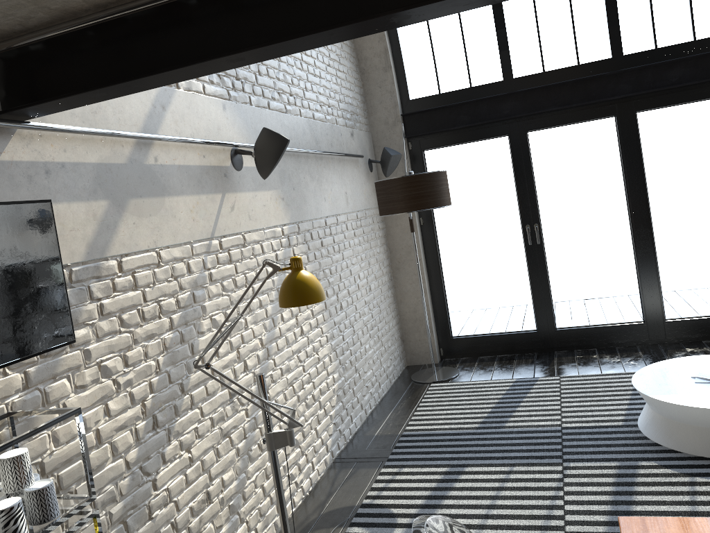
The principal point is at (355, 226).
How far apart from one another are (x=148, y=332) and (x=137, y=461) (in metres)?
0.52

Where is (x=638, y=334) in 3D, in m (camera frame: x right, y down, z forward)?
(2.76, 1.04, 5.96)

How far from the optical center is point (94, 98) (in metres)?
2.02

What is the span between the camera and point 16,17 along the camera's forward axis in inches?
70.8

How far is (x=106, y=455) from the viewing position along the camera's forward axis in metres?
2.34

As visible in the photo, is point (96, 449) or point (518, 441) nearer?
point (96, 449)

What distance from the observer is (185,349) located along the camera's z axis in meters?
2.90

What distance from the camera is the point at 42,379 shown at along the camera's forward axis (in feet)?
6.93

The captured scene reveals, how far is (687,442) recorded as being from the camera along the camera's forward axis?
3.68m

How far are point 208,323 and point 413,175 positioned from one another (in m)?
1.94

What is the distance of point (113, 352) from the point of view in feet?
8.06

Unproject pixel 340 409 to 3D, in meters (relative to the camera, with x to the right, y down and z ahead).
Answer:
(-0.11, 1.38, 4.61)

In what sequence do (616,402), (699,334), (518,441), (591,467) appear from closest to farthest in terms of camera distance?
(591,467)
(518,441)
(616,402)
(699,334)

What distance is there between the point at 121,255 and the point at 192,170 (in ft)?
2.39

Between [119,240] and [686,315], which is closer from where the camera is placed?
[119,240]

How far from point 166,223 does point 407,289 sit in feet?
12.9

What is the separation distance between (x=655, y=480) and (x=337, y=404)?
2161 mm

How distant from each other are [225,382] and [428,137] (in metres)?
3.96

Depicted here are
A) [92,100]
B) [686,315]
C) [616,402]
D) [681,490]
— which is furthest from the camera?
[686,315]

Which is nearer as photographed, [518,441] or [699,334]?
[518,441]

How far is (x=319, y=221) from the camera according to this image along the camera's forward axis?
187 inches

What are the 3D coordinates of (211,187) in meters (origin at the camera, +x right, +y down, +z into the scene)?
(-0.78, -0.21, 3.32)

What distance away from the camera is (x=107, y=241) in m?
2.51
